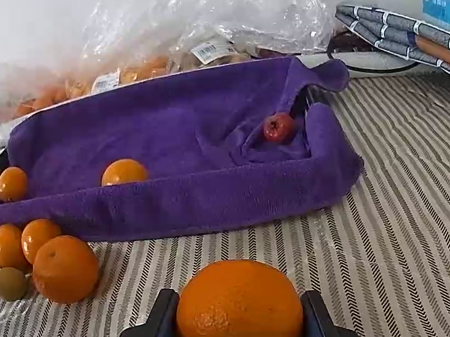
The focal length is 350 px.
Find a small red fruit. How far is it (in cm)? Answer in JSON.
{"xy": [278, 126], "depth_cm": 24.6}
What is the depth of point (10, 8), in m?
0.430
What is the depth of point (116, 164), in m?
0.231
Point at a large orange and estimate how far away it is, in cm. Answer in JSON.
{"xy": [240, 315], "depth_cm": 9.7}
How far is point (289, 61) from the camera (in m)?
0.328
